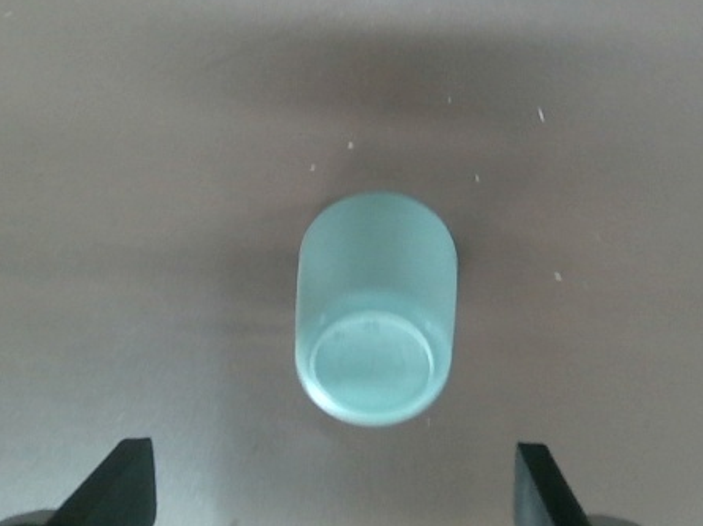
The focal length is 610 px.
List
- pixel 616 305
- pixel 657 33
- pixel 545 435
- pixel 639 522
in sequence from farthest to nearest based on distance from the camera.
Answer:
pixel 639 522, pixel 545 435, pixel 616 305, pixel 657 33

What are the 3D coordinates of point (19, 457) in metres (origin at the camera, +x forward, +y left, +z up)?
(0.361, 0.189, -0.110)

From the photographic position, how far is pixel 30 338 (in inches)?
12.82

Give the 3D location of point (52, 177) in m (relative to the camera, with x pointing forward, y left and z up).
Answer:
(0.286, 0.137, 0.040)

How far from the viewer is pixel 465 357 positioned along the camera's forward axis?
315 mm

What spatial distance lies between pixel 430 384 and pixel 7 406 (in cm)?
25.1

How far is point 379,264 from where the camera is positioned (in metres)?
0.231

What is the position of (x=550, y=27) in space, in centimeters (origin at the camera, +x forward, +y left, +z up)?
(24.3, -8.2, 9.7)

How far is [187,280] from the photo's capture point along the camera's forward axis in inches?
12.00

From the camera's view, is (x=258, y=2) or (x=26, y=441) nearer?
(x=258, y=2)

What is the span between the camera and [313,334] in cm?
21.7

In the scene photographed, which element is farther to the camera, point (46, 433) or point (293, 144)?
point (46, 433)

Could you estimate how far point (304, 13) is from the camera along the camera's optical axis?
0.248m

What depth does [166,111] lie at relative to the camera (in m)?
0.269

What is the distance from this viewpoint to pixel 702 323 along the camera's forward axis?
29.7 cm

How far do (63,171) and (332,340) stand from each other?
159 millimetres

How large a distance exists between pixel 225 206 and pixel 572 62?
0.546 feet

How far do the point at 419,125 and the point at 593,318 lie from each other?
5.16 inches

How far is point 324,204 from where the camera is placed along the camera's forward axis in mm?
283

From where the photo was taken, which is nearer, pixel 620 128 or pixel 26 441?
pixel 620 128

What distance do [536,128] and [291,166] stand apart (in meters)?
0.110

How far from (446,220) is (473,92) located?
0.060 metres

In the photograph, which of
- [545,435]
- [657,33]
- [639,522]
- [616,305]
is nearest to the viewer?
[657,33]
